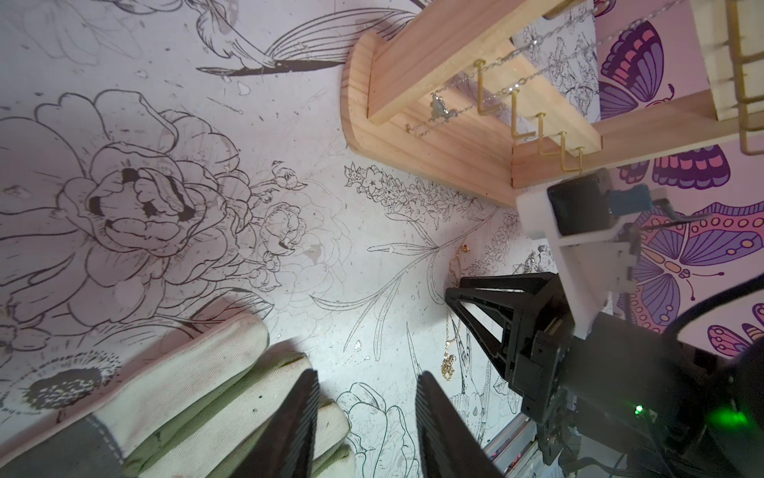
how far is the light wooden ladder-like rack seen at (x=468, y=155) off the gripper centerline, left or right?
Maybe 9.8cm to the right.
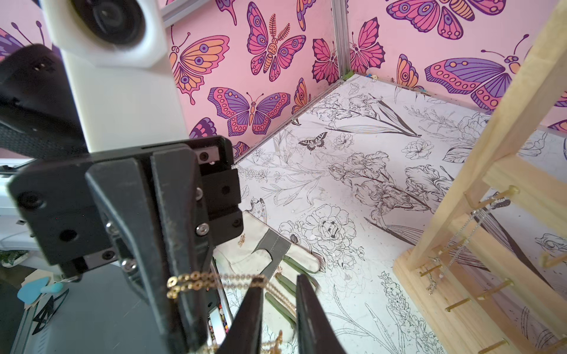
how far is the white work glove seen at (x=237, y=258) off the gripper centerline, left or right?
Maybe 9.8cm to the left.
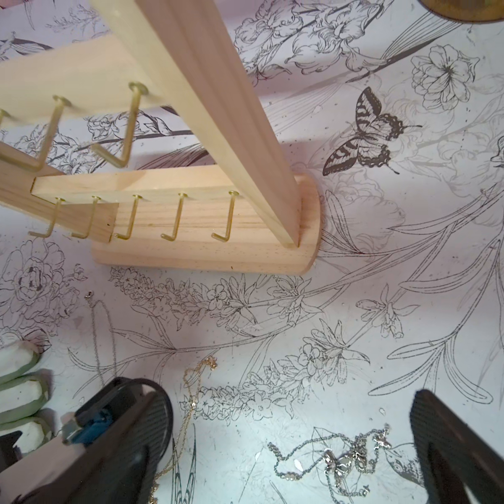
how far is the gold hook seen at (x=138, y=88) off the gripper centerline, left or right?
Maybe 5.7cm to the left.
